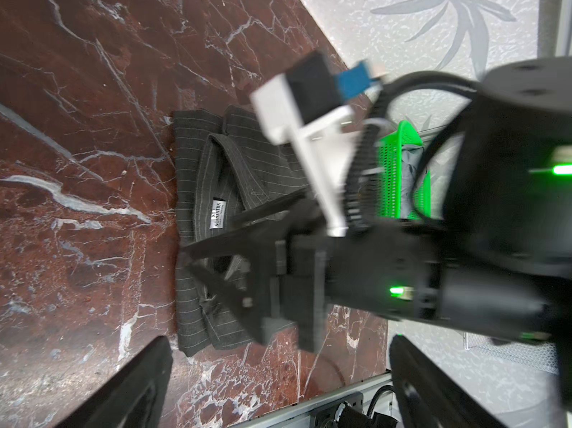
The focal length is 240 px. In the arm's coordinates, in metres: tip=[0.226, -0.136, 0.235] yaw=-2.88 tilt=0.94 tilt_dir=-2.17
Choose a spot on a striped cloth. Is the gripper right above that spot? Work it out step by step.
Striped cloth: at (232, 169)
Going straight down, the gripper lands at: (119, 280)
Offset right in the image ≈ 0.094 m
Offset up in the image ≈ 0.116 m
Image right, in the arm's axes = (cos(yaw), sin(yaw)) = (cos(-2.88), sin(-2.88)) = (-0.966, -0.259)
Image up, in the arm's axes = (-sin(yaw), cos(yaw)) = (0.259, -0.966)
Move = offset right × image right + offset up × image up = 0.094 × (-0.966, -0.259) + 0.116 × (0.259, -0.966) = (-0.061, -0.136) m
New position = tip + move = (0.226, -0.136) + (-0.061, -0.136) = (0.165, -0.272) m
Length of the move = √((-0.061)² + (-0.136)²) = 0.149 m
Lined up (within 0.02 m)? 0.149 ≥ 0.02, so no
